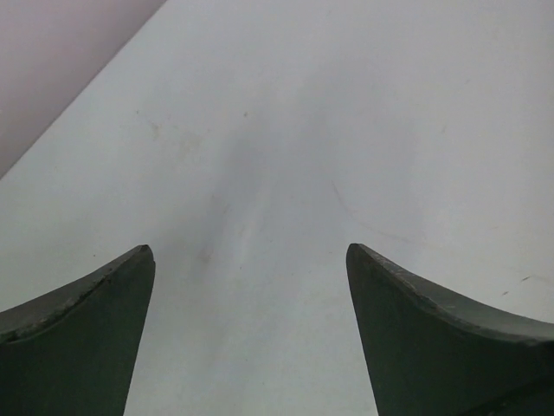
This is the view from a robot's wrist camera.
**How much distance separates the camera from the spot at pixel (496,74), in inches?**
Approx. 13.7 inches.

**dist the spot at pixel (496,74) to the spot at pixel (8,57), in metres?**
Approx. 0.414 metres.

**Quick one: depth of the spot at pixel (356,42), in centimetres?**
Approx. 36.1 centimetres.

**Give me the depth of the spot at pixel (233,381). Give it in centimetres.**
Approx. 20.7 centimetres.

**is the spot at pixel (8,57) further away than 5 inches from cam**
Yep.

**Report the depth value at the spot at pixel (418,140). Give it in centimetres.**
Approx. 30.3 centimetres.

